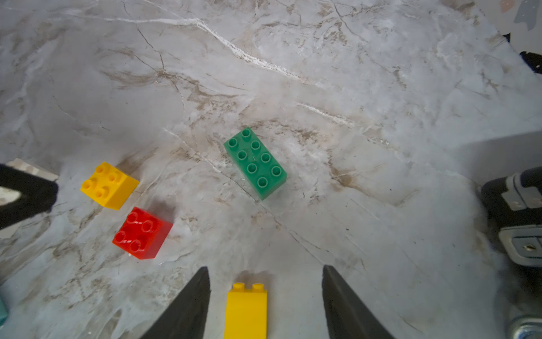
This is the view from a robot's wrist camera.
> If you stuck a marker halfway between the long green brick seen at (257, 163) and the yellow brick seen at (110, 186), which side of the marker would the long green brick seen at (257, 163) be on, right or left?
right
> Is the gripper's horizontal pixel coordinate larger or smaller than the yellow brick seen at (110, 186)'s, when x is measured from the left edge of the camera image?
larger
